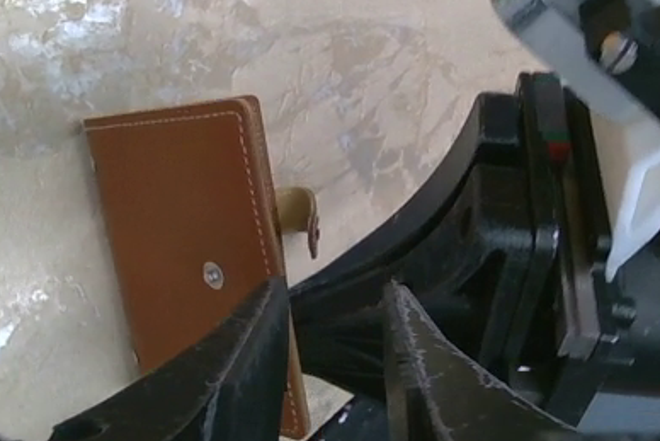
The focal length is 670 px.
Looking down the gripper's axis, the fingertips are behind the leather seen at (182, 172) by 6 cm.
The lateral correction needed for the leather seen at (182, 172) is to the left.
